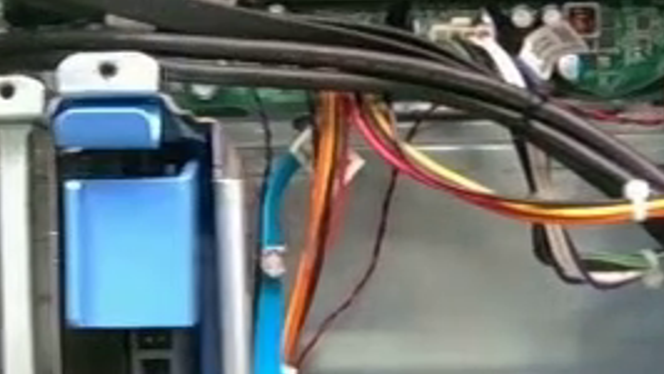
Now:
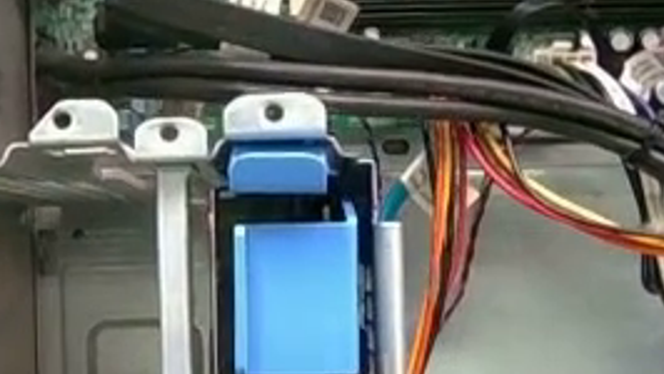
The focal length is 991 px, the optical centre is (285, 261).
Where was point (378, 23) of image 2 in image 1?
[284, 1]
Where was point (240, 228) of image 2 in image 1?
[74, 183]
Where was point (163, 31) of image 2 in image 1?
[53, 4]
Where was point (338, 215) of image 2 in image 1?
[177, 172]
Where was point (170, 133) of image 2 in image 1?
[8, 91]
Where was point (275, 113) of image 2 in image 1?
[109, 71]
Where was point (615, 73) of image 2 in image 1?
[513, 48]
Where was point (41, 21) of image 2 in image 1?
out of view
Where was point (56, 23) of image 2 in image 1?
out of view
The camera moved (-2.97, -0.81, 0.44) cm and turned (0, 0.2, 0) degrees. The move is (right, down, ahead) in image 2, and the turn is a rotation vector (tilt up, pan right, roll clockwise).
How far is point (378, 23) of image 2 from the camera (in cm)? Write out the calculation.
Match in image 1: (284, 1)
Lens distortion: small
Without the rotation = (284, 1) rotated by (0, -0.2, 0) degrees = (281, 1)
Parallax in x = 281 - 378 = -97 px
Pixels from centre = 281 - 285 = -4 px
Depth = (focal length * move right - pixels from centre * move ahead) / parallax = (991 * (-2.97) - (-4) * 0.44) / (-97) = (-2943.27 - (-1.76)) / (-97) = -2941.51 / (-97) = 30.3 cm
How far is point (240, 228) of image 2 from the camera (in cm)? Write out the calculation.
Match in image 1: (74, 183)
Lens distortion: small
Without the rotation = (74, 183) rotated by (0, -0.2, 0) degrees = (70, 183)
Parallax in x = 70 - 240 = -170 px
Pixels from centre = 70 - 285 = -215 px
Depth = (focal length * move right - pixels from centre * move ahead) / parallax = (991 * (-2.97) - (-215) * 0.44) / (-170) = (-2943.27 - (-94.6)) / (-170) = -2848.67 / (-170) = 16.8 cm
